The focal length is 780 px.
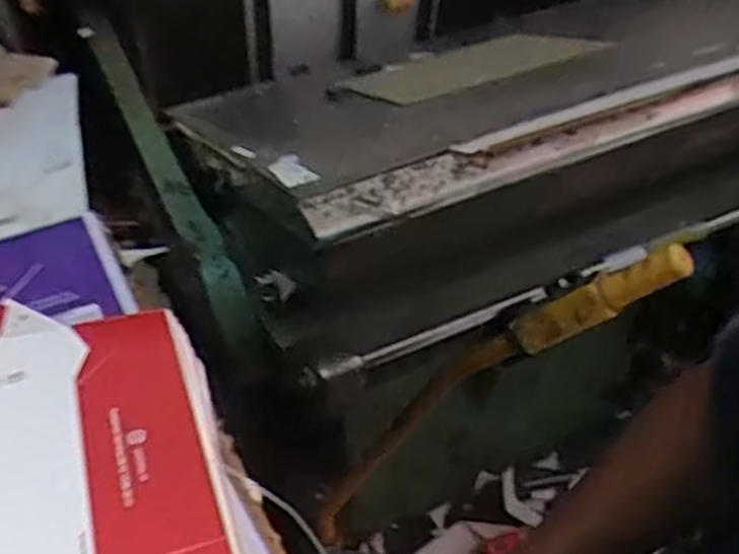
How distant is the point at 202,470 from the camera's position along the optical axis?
44.4 cm

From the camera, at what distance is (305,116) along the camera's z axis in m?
0.917

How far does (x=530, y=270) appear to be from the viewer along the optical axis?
0.917m

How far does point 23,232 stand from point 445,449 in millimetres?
797

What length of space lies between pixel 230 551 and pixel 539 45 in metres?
0.838

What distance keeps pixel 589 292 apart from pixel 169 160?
53.3 centimetres

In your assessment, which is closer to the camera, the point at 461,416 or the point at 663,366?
the point at 461,416

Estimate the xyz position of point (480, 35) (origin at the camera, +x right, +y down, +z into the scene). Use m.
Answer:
(0.165, -0.360, 1.156)

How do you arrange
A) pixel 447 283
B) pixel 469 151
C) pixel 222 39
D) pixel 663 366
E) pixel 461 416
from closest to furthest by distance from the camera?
pixel 469 151
pixel 447 283
pixel 222 39
pixel 461 416
pixel 663 366

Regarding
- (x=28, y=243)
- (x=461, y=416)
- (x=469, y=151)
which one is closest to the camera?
(x=469, y=151)

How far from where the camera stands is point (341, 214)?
617mm

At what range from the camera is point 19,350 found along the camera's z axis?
520 mm

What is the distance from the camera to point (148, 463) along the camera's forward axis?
0.448 m

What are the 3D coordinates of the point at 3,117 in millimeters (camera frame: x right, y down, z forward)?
(-444, -194, 945)

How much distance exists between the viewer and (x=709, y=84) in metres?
0.745

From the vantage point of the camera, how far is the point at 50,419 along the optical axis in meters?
0.471

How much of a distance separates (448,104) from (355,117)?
0.118 metres

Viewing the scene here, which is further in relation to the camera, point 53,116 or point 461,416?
point 461,416

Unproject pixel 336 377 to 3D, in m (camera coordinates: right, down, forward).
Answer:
(-0.031, 0.095, 0.734)

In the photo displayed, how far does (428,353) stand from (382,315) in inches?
4.38

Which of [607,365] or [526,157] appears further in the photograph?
[607,365]

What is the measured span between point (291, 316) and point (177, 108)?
0.387 meters

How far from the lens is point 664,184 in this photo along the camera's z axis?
0.968 m
